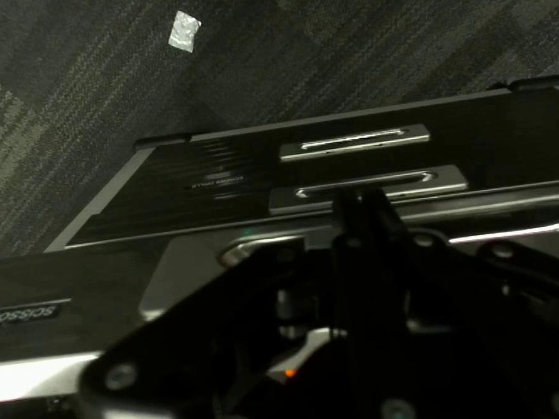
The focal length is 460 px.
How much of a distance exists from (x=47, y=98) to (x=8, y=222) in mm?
350

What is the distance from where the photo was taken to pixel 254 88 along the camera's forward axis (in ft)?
3.043

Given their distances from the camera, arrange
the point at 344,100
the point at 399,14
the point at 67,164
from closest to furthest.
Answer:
the point at 399,14
the point at 344,100
the point at 67,164

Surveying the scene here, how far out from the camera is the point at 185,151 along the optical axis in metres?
0.748

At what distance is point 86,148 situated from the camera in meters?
1.022

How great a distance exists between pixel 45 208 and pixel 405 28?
892mm

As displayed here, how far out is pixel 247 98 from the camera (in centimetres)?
93.9

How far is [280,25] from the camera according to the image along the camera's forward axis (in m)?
0.865

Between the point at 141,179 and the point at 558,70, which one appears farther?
the point at 558,70

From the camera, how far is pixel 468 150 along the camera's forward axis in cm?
52.9

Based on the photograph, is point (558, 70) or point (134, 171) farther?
point (558, 70)

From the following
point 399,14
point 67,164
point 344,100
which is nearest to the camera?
point 399,14

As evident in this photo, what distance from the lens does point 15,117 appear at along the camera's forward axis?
1000 mm

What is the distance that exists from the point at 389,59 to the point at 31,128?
766 millimetres

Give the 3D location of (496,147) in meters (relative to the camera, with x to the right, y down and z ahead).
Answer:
(0.254, -0.073, 0.526)

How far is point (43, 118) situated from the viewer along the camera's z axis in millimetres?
995

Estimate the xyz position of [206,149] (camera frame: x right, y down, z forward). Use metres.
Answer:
(-0.115, -0.095, 0.732)

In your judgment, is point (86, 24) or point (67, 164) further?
point (67, 164)

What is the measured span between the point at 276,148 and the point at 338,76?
31.4 cm

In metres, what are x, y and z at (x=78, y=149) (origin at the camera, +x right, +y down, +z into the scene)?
(-0.440, -0.133, 1.025)

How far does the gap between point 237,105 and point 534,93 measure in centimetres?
54.5

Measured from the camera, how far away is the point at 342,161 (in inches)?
22.71

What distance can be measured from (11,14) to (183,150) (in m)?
0.479
